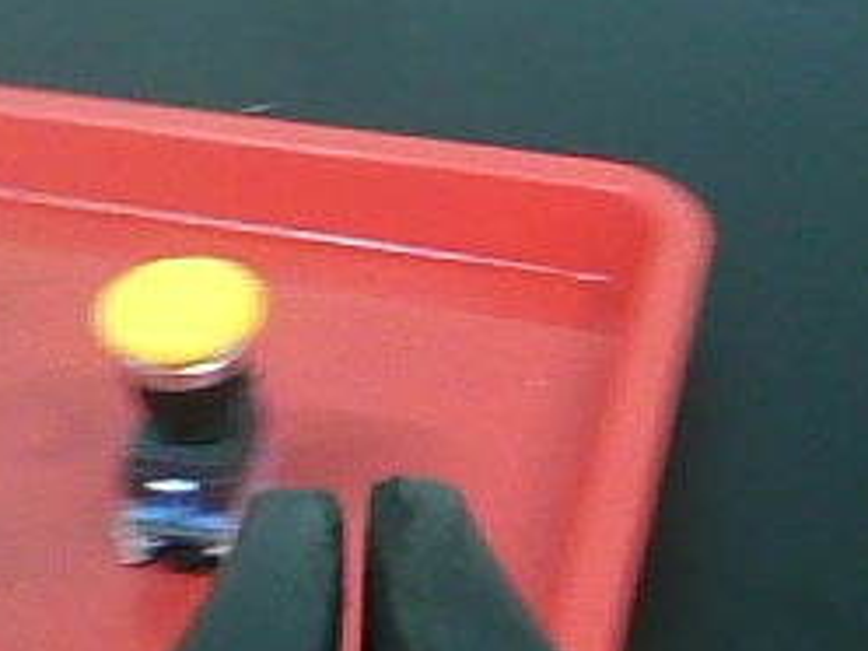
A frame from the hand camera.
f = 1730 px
If you had to point to where the yellow-capped button at (187, 309) isn't, would you point left or right of centre? Answer: Right.
Measured horizontally, which side edge of the photo is a longer distance from the yellow-capped button at (187, 309): right or left? Answer: Right.
